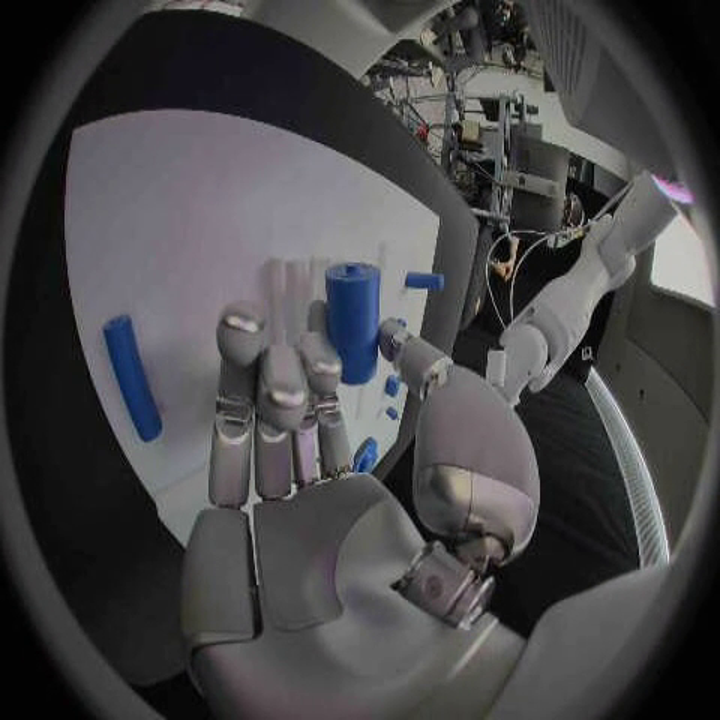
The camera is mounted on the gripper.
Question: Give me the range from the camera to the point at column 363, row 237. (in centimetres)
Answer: 17.2

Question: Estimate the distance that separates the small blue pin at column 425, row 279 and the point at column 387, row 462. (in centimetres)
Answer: 38.7

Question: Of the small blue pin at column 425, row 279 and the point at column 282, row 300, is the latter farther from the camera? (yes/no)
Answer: no

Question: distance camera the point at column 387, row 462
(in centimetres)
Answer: 48.3

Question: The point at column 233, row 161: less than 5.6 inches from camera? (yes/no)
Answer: yes

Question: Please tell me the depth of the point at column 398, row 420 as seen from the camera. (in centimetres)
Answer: 41.4

